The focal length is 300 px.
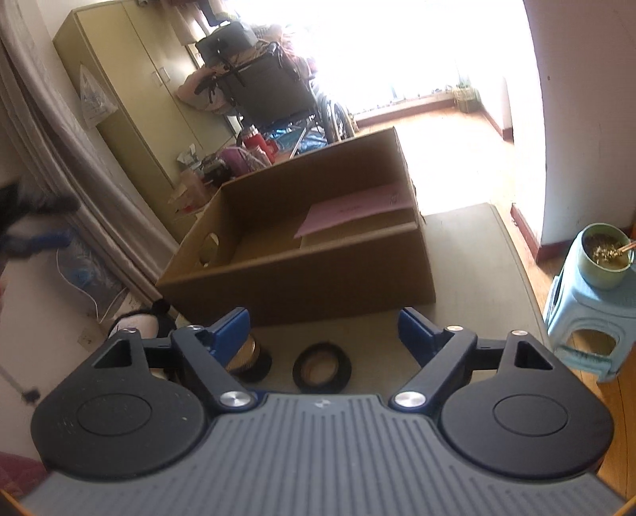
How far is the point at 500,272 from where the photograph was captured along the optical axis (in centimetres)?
31.7

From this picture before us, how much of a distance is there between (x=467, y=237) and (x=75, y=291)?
5.384ft

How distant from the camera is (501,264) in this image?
1.066 feet

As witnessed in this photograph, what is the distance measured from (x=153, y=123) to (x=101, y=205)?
550mm

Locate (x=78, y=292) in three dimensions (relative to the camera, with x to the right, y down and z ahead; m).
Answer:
(-1.225, 0.199, 1.117)

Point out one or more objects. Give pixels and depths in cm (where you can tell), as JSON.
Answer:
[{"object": "cardboard box", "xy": [302, 246]}, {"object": "black tape roll", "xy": [321, 367], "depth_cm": 32.5}, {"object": "grey-green counter", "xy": [473, 270], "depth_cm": 33.7}]

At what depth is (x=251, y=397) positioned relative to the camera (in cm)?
6.0

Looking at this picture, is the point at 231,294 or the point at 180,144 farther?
the point at 180,144

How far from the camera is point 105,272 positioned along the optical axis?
1186mm

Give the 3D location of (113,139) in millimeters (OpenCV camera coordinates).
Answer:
(-1128, -611, 1231)

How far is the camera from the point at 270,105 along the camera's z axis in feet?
5.015

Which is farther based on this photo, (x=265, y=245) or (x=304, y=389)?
(x=265, y=245)

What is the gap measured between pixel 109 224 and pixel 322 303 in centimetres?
125.2

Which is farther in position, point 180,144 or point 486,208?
point 180,144

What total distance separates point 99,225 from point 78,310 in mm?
568

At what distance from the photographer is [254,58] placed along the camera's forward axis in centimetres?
125.1

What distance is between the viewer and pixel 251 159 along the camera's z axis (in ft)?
3.726

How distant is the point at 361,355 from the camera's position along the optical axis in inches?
12.56
